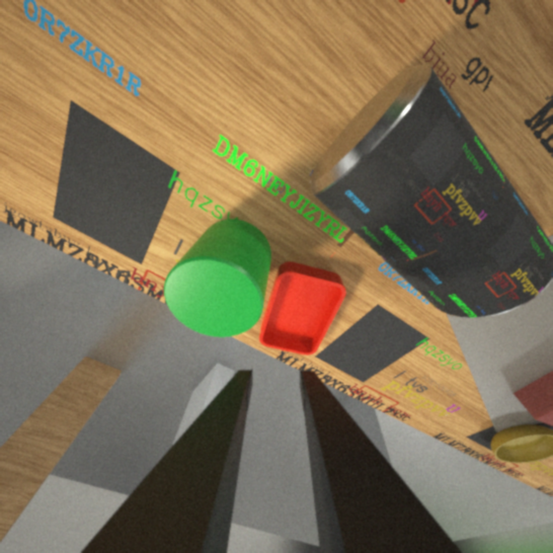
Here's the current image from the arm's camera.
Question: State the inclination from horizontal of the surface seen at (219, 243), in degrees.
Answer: 90 degrees

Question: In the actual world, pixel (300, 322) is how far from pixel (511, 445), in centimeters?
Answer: 35.4 centimeters

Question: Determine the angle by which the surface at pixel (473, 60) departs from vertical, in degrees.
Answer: 90 degrees

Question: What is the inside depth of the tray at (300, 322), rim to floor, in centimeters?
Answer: 1.4 centimeters

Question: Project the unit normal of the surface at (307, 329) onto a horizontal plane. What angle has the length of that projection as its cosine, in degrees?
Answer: 90 degrees

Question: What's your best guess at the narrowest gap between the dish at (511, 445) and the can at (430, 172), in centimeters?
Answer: 27.0 centimeters

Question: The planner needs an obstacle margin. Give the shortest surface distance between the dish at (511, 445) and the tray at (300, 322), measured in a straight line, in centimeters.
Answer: 28.2 centimeters

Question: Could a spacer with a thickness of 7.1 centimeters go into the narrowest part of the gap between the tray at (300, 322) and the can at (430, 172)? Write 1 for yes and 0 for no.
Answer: 0

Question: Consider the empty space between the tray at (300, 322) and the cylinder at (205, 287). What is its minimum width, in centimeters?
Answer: 0.8 centimeters

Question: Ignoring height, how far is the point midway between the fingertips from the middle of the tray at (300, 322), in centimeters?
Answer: 3.9 centimeters

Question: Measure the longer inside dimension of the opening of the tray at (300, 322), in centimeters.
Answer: 7.8 centimeters

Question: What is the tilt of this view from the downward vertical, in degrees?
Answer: 31 degrees

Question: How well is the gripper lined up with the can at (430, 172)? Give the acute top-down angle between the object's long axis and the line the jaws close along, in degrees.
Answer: 39 degrees

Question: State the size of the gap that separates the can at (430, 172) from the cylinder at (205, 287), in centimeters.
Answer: 4.7 centimeters

